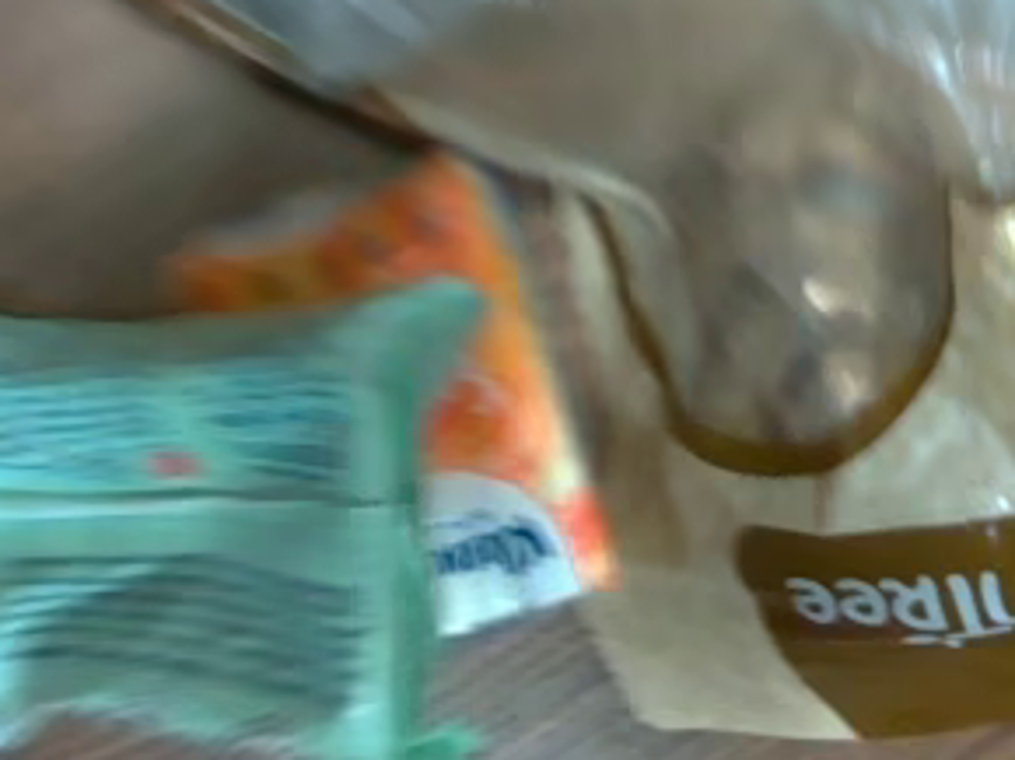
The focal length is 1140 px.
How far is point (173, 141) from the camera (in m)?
0.194
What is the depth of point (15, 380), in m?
0.184
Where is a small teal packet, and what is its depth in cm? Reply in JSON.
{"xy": [71, 516], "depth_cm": 18.5}
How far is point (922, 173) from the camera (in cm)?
12.8
